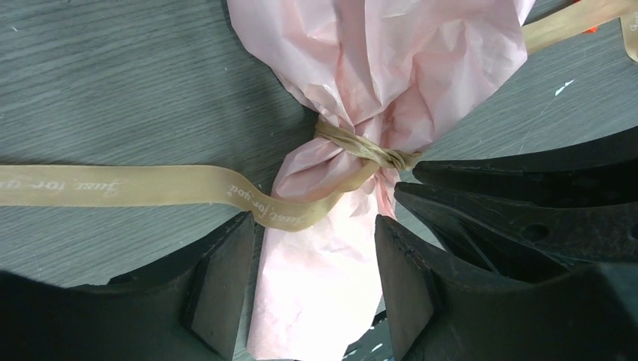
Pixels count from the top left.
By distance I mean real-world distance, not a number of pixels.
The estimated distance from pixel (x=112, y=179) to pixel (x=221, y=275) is 13 cm.
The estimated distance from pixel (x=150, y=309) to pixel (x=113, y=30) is 16 cm.
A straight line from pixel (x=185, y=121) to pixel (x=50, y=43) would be 7 cm long.
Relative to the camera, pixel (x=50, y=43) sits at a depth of 16 cm.
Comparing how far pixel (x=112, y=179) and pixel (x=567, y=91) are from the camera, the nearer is pixel (x=112, y=179).
